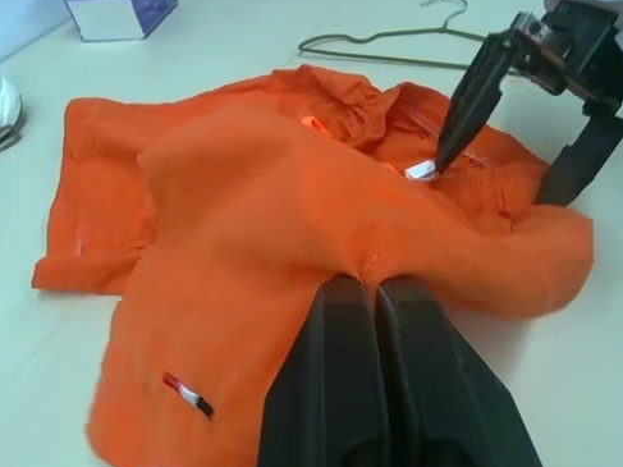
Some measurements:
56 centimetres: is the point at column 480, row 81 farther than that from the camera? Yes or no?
No.
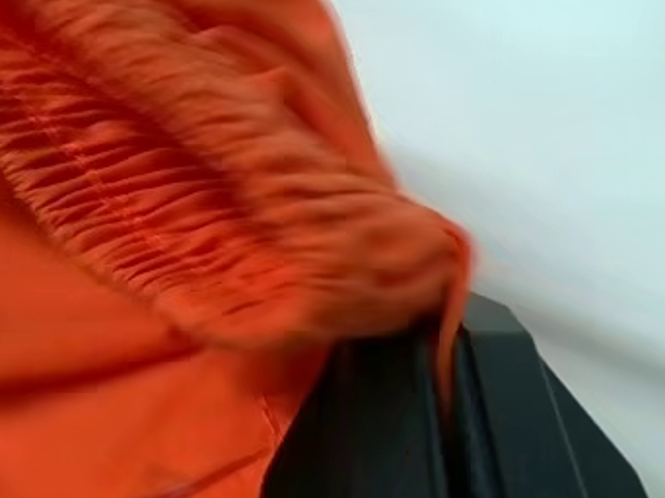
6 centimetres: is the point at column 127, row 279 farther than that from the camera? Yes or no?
Yes.
